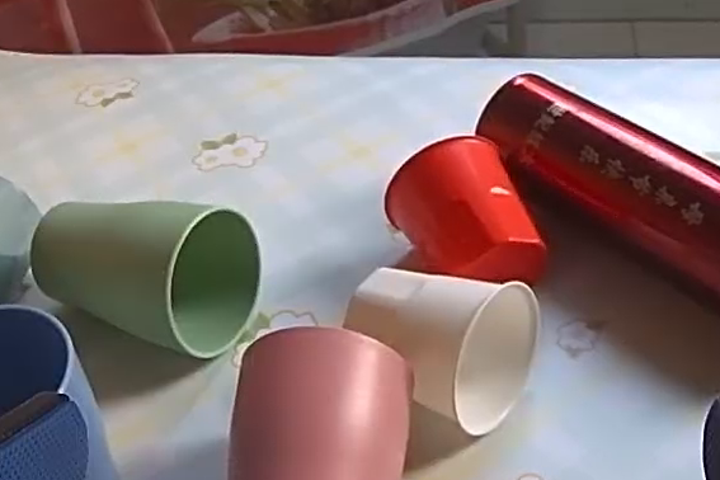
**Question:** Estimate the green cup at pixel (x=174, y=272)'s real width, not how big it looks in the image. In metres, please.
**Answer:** 0.062 m

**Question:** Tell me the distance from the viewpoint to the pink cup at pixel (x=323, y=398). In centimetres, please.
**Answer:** 34.2 cm

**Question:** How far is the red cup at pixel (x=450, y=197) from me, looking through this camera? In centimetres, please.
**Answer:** 44.4 cm

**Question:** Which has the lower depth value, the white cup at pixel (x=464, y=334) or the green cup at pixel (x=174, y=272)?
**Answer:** the white cup

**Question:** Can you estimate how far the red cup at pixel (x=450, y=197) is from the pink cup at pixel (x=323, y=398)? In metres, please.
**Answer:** 0.135 m

